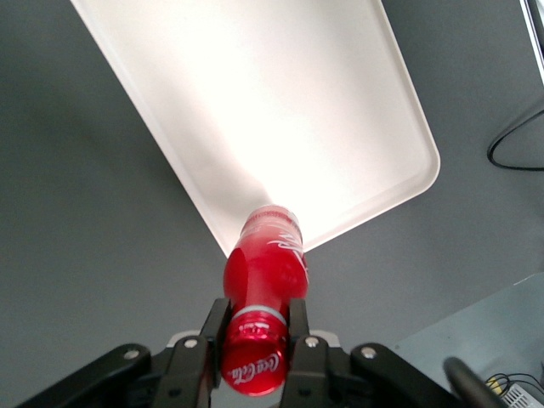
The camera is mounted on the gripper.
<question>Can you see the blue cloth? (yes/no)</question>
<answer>no</answer>
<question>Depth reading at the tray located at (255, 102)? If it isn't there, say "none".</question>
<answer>34.3 centimetres</answer>
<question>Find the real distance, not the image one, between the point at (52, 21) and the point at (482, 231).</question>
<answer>52.6 centimetres</answer>
